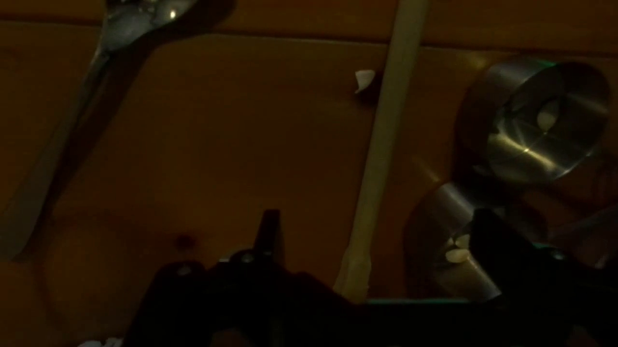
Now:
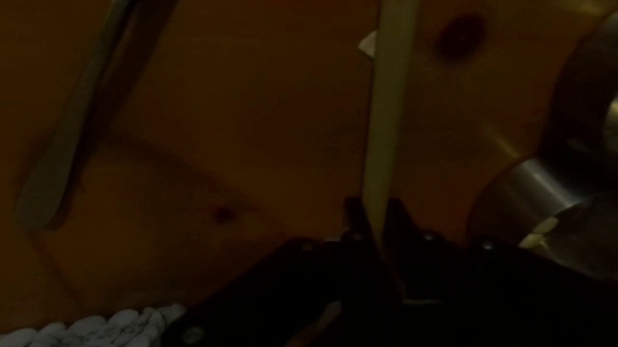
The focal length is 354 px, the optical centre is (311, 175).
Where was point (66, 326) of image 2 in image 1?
out of view
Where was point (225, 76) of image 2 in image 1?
[183, 121]
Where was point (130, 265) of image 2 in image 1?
[94, 296]
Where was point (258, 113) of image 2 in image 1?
[213, 151]
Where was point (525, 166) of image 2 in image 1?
[444, 188]
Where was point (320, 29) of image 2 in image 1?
[261, 82]
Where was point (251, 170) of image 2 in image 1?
[208, 200]
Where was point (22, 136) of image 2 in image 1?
[0, 176]
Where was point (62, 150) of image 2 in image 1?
[36, 187]
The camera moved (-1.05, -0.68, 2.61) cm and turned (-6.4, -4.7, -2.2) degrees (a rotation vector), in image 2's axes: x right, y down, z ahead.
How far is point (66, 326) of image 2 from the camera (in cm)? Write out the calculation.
Match in image 1: out of view, so can't triangulate
Estimated depth ≈ 19.1 cm
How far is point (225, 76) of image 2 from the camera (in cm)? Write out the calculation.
Match in image 1: (183, 121)
Lens distortion: small
With the camera's turn undone = (183, 121) rotated by (6.4, 4.7, 2.2) degrees = (215, 77)
Disparity in x = 215 - 225 = -10 px
Pixels from centre = 215 - 311 = -96 px
Depth = (focal length × move right - pixels from centre × move ahead) / disparity = (354 × (-1.05) - (-96) × 2.61) / (-10) = (-371.7 - (-250.56)) / (-10) = -121.14 / (-10) = 12.1 cm
